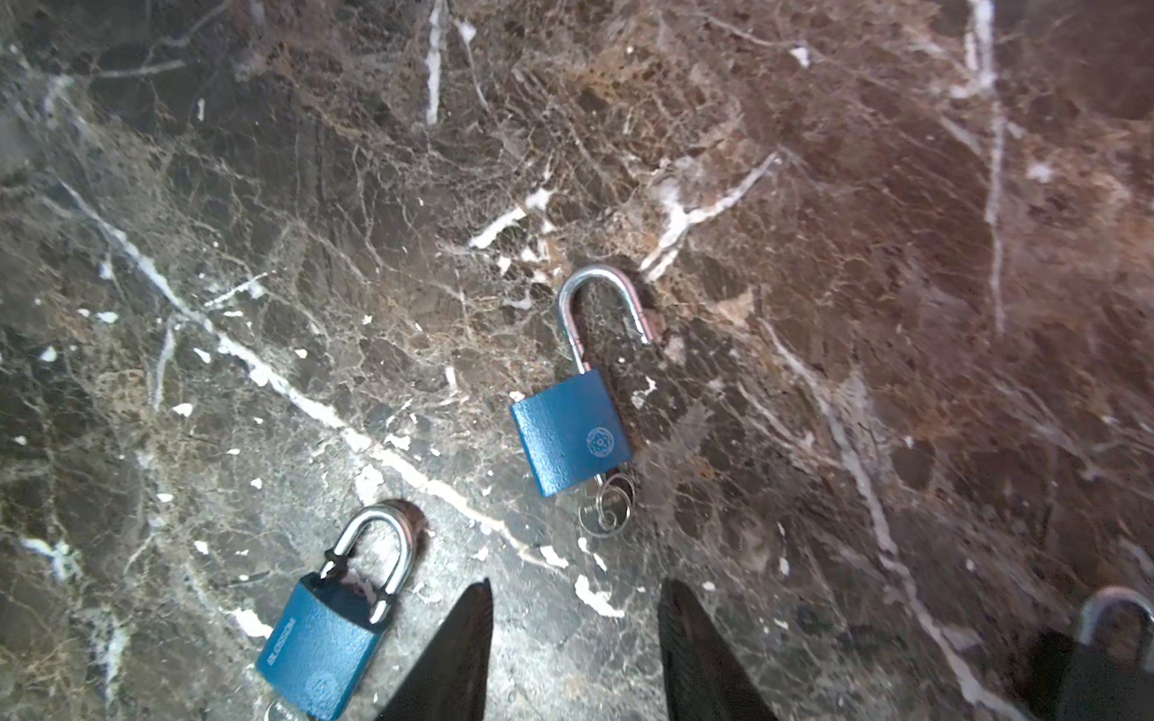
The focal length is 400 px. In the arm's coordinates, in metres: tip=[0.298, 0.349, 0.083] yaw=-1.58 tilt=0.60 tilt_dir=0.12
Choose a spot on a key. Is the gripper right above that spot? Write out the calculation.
Key: pixel (606, 508)
Spot straight below the gripper: (581, 533)
Offset right in the image ~ 0.010 m
Offset up in the image ~ 0.009 m
Image right, in the arm's axes = (cos(yaw), sin(yaw)) = (cos(-1.58), sin(-1.58)) = (-0.009, -1.000)
Image up, in the arm's axes = (-sin(yaw), cos(yaw)) = (1.000, -0.009)
Move = offset right * image right + offset up * image up = 0.010 * (-0.009, -1.000) + 0.009 * (1.000, -0.009) = (0.009, -0.010) m
New position = tip + move = (0.298, 0.349) + (0.009, -0.010) = (0.307, 0.339) m
Distance to move = sqrt(0.009**2 + (-0.010)**2) = 0.013 m
Lined up (within 0.02 m)? 0.013 < 0.02, so yes
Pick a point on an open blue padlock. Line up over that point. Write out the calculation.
Open blue padlock: pixel (571, 430)
Spot straight below the gripper: (581, 533)
Offset right in the image ~ -0.002 m
Offset up in the image ~ 0.038 m
Image right, in the arm's axes = (cos(yaw), sin(yaw)) = (cos(-1.58), sin(-1.58)) = (-0.009, -1.000)
Image up, in the arm's axes = (-sin(yaw), cos(yaw)) = (1.000, -0.009)
Move = offset right * image right + offset up * image up = -0.002 * (-0.009, -1.000) + 0.038 * (1.000, -0.009) = (0.038, 0.002) m
New position = tip + move = (0.298, 0.349) + (0.038, 0.002) = (0.336, 0.351) m
Distance to move = sqrt(0.038**2 + 0.002**2) = 0.038 m
Lined up before moving (within 0.02 m)? 0.038 >= 0.02, so no
